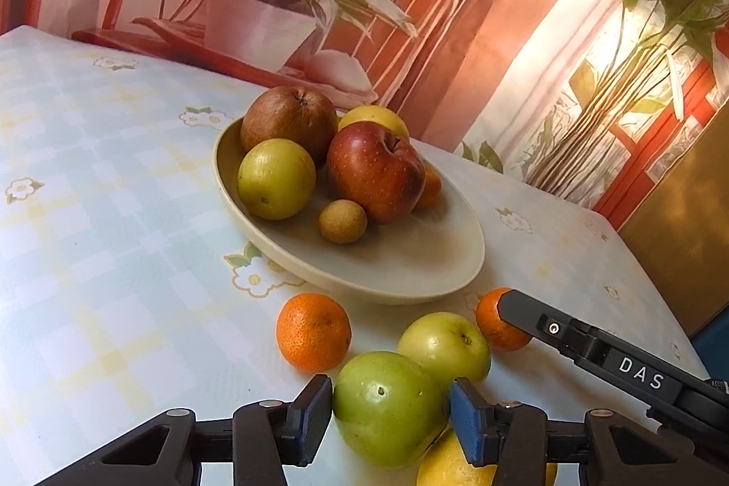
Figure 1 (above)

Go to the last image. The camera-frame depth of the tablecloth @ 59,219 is 17.5 cm.
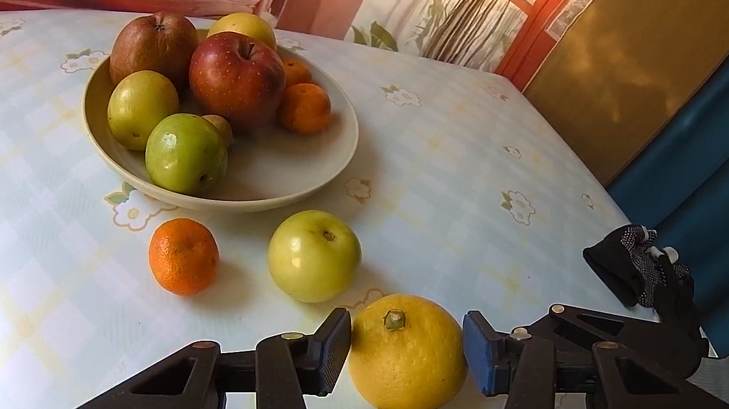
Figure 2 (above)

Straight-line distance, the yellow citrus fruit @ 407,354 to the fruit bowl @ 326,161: 15.5 cm.
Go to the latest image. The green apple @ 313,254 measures 4.3 cm across.
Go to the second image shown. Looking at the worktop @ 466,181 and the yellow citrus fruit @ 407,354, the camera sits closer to the yellow citrus fruit.
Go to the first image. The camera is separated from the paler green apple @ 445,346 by 18.8 cm.
